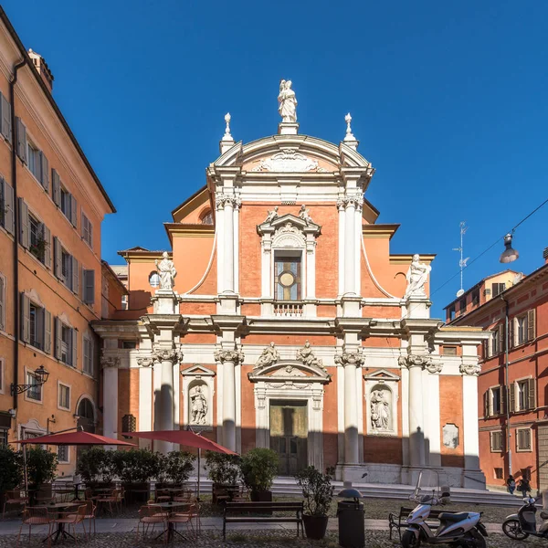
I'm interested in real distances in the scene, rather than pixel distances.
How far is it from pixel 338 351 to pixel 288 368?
1.89m

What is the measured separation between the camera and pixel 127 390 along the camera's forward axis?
25578mm

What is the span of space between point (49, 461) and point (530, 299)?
22348mm

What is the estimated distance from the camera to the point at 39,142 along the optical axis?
2039cm

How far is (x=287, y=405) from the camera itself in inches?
1004

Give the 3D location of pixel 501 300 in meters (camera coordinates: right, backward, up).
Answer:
(10.72, -34.09, -1.27)

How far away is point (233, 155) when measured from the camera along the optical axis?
87.4 feet

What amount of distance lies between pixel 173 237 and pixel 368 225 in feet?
24.9

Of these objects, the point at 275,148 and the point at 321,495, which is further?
the point at 275,148

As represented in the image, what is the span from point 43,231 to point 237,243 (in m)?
8.10

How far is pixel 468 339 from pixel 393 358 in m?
2.82

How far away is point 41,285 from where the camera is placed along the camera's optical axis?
64.9 ft

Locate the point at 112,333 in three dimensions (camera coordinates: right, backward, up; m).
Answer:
(-5.76, -25.91, -2.14)

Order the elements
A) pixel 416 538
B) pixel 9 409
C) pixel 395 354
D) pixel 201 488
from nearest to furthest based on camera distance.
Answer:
pixel 416 538 < pixel 9 409 < pixel 201 488 < pixel 395 354

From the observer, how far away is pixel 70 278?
23.1 m

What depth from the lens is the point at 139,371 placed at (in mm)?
25750

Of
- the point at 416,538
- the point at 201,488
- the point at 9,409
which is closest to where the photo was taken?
the point at 416,538

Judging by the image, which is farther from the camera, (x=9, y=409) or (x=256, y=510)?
(x=9, y=409)

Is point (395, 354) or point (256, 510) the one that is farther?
point (395, 354)

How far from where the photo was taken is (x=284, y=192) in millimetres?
26906

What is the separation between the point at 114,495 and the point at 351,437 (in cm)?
1054

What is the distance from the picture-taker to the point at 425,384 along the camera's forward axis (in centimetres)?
2553

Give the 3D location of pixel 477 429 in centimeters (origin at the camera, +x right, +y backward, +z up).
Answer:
(704, -2512, -540)
